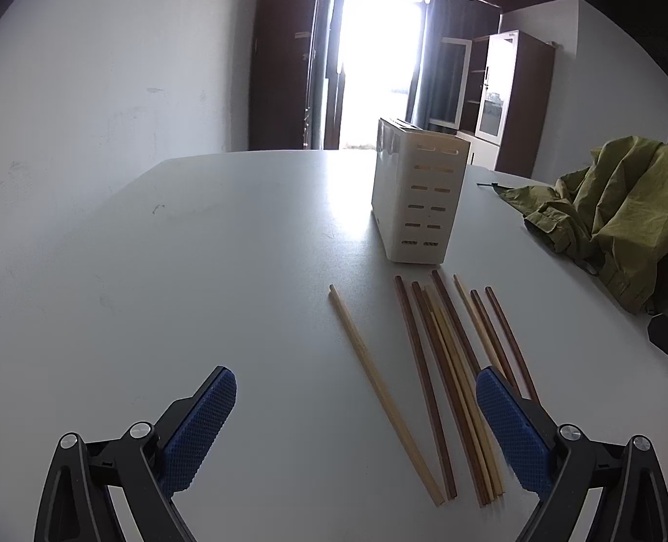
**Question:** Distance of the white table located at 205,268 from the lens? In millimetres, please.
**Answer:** It's roughly 345 mm from the lens.

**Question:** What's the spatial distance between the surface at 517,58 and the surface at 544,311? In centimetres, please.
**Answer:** Somewhere around 245.9 cm.

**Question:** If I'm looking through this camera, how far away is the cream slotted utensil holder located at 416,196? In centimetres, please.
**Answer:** The cream slotted utensil holder located at 416,196 sits about 31.6 cm away.

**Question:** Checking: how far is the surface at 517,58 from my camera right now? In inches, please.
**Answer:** Roughly 61.8 in from the viewpoint.

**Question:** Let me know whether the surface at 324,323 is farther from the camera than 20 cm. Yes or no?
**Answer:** Yes.

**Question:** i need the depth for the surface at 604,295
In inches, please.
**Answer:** The surface at 604,295 sits about 13.5 in away.

